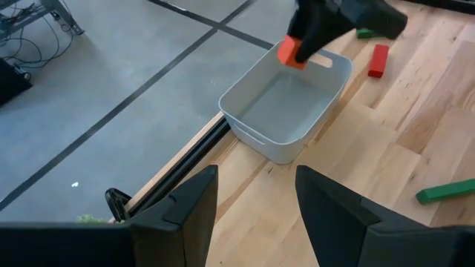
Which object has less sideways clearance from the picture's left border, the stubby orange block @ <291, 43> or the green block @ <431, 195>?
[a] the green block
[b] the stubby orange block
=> [b]
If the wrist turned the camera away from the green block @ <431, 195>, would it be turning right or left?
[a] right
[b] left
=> [b]
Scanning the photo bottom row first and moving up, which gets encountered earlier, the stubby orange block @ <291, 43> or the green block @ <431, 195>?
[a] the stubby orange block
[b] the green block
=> [b]
